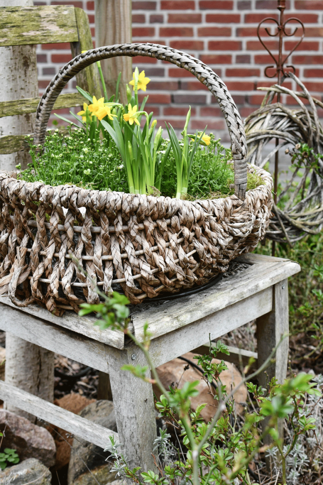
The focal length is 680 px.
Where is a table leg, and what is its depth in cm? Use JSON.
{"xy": [269, 341], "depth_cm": 142.8}
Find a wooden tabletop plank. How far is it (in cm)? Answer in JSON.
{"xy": [213, 297], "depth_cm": 121.3}
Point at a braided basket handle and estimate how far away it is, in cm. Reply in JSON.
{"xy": [170, 58], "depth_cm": 115.1}
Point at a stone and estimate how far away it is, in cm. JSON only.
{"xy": [203, 388], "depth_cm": 157.5}
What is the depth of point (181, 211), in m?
1.095
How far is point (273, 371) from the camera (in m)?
1.429
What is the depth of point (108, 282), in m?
1.076
